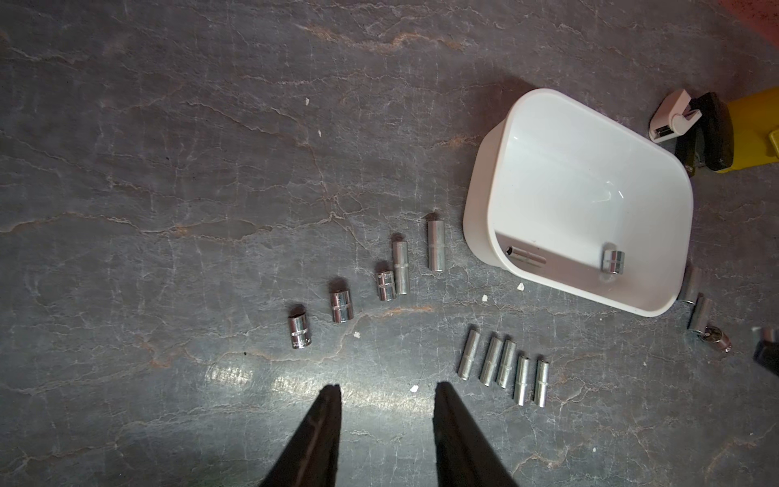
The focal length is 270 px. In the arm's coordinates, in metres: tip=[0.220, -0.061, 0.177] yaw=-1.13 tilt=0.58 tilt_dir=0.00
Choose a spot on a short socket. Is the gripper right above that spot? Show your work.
Short socket: pixel (339, 298)
Where the gripper would land: (340, 311)
Offset right in the picture ≈ -0.001 m
Offset up in the picture ≈ 0.010 m
Picture right, in the arm's axes = (cos(yaw), sin(yaw)) = (cos(-1.13), sin(-1.13)) = (0.427, -0.904)
Picture up, in the arm's axes = (-sin(yaw), cos(yaw)) = (0.904, 0.427)
Move = offset right × picture right + offset up × picture up = -0.001 × (0.427, -0.904) + 0.010 × (0.904, 0.427) = (0.009, 0.005) m
Target = tip + move = (0.220, -0.061) + (0.009, 0.005) = (0.229, -0.056) m
Length of the move = √(0.009² + 0.005²) = 0.010 m
Lined up (within 0.02 m)? 0.010 < 0.02, so yes
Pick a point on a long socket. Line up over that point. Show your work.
Long socket: pixel (472, 343)
Where the gripper would land: (340, 311)
Offset right in the picture ≈ 0.137 m
Offset up in the picture ≈ -0.042 m
Picture right, in the arm's axes = (cos(yaw), sin(yaw)) = (cos(-1.13), sin(-1.13)) = (0.427, -0.904)
Picture up, in the arm's axes = (-sin(yaw), cos(yaw)) = (0.904, 0.427)
Move = offset right × picture right + offset up × picture up = 0.137 × (0.427, -0.904) + (-0.042) × (0.904, 0.427) = (0.021, -0.142) m
Target = tip + move = (0.220, -0.061) + (0.021, -0.142) = (0.241, -0.203) m
Length of the move = √(0.021² + (-0.142)²) = 0.144 m
Lined up before moving (within 0.02 m)? 0.144 ≥ 0.02, so no
